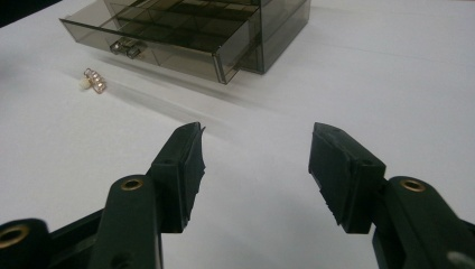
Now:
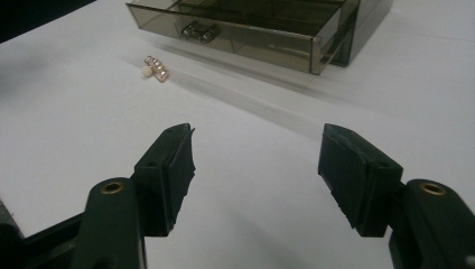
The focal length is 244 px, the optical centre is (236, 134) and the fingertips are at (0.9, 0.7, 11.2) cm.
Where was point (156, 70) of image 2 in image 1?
[94, 82]
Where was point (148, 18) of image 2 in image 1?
[83, 33]
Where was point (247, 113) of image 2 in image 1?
[173, 120]
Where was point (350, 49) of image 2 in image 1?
[262, 59]
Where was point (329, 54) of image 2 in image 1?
[240, 64]
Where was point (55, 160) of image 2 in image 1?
out of view
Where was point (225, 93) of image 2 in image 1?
[156, 102]
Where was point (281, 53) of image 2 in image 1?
[203, 62]
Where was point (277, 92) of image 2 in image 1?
[201, 99]
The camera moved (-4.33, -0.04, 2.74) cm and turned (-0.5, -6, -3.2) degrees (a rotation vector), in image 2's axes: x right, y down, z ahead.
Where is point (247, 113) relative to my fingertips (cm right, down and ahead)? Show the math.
Same point in image 1: (173, 120)
Lens distortion: small
Without the rotation = (173, 120) rotated by (0.5, 6, 3.2) degrees = (201, 115)
Disparity in x = 201 - 247 = -46 px
Pixels from centre = 201 - 236 = -35 px
Depth = (focal length × move right - pixels from centre × move ahead) / disparity = (244 × (-4.33) - (-35) × 2.74) / (-46) = (-1056.52 - (-95.9)) / (-46) = -960.62 / (-46) = 20.9 cm
Right of the camera = (x - centre x) × depth / focal length = (247 - 236) × 20.9 / 244 = 0.9 cm
Down from the camera = (y - centre y) × depth / focal length = (113 - 134) × 20.9 / 244 = -1.8 cm
From the fingertips = (right, down, depth) - fingertips = (0.9, -1.8, 20.9) - (0.9, 0.7, 11.2) = (0.0, -2.5, 9.7) cm
Between the fingers? no
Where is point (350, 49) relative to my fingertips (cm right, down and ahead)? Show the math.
Same point in image 1: (262, 59)
Lens distortion: small
Without the rotation = (262, 59) rotated by (0.5, 6, 3.2) degrees = (293, 58)
Disparity in x = 293 - 350 = -57 px
Pixels from centre = 293 - 236 = 57 px
Depth = (focal length × move right - pixels from centre × move ahead) / disparity = (244 × (-4.33) - 57 × 2.74) / (-57) = (-1056.52 - 156.18) / (-57) = -1212.7 / (-57) = 21.3 cm
Right of the camera = (x - centre x) × depth / focal length = (350 - 236) × 21.3 / 244 = 10.0 cm
Down from the camera = (y - centre y) × depth / focal length = (49 - 134) × 21.3 / 244 = -7.4 cm
From the fingertips = (right, down, depth) - fingertips = (10.0, -7.4, 21.3) - (0.9, 0.7, 11.2) = (9.1, -8.1, 10.1) cm
Between the fingers? no
